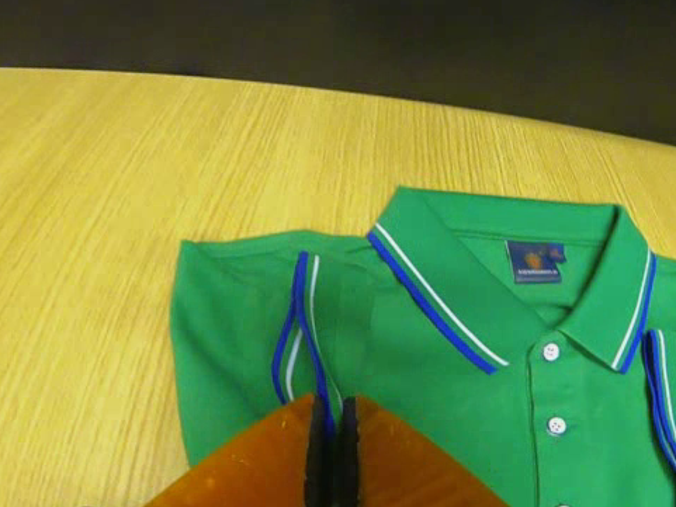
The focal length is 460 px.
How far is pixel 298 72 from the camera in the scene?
28.6 centimetres

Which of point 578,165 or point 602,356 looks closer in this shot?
point 602,356

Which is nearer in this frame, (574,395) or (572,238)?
(574,395)

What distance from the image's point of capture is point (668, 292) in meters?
0.21

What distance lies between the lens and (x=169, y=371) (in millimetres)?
185

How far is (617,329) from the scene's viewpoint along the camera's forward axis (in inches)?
7.50

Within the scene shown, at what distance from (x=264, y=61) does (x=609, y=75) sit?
0.24m

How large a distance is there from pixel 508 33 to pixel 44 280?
1.033ft

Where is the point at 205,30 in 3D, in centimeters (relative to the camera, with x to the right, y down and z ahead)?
(-9.1, -16.5, 25.6)

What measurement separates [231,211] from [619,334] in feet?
0.70

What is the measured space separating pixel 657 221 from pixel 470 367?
0.652 feet

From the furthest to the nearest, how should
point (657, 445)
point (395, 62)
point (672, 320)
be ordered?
point (395, 62) → point (672, 320) → point (657, 445)

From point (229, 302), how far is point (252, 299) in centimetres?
1.0

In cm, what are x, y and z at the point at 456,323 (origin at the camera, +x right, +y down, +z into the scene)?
(5.2, 3.7, 19.6)

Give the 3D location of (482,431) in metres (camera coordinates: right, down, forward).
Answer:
(0.056, 0.083, 0.162)

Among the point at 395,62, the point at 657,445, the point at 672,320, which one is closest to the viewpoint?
the point at 657,445

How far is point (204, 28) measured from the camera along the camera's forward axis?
0.26 m

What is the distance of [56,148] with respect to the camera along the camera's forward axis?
0.805 feet

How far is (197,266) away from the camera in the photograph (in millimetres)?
204

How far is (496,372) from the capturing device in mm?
181

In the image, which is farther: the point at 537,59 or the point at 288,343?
the point at 537,59

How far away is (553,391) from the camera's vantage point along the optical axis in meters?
0.17

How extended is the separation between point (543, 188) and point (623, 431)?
177 millimetres
